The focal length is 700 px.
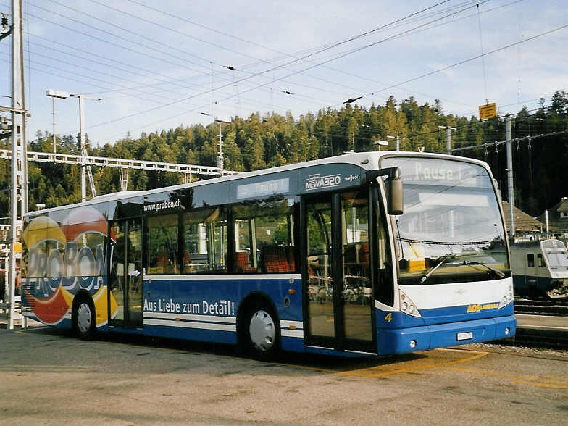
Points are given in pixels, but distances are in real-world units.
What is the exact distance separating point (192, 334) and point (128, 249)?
2.96 metres

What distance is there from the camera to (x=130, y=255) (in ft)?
48.4

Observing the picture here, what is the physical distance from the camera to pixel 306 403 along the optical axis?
7.71m

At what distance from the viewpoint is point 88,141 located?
76313 mm

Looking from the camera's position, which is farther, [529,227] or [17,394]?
[529,227]

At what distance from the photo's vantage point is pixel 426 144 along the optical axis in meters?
51.7

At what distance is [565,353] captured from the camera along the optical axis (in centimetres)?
1108

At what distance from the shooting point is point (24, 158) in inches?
795

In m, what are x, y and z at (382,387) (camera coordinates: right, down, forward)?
(1.20, 2.13, 8.45)

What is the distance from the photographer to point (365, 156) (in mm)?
9675

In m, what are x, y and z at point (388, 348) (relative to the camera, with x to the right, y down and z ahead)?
(1.36, 1.75, 8.98)

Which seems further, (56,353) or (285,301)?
(56,353)

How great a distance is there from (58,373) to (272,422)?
507cm

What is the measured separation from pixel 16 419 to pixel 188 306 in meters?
5.56

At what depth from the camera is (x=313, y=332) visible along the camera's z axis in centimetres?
1025

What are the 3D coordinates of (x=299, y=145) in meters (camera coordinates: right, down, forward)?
(1.24, -5.33, 55.36)

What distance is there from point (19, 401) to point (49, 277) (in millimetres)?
9536

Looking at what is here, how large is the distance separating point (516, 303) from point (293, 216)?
21.3m

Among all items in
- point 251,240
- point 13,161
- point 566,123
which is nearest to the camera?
point 251,240

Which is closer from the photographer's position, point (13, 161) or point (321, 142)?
point (13, 161)

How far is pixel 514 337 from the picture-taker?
40.6 feet

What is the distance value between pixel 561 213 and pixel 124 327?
7232 centimetres

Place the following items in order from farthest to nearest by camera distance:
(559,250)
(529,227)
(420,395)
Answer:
(529,227) > (559,250) > (420,395)
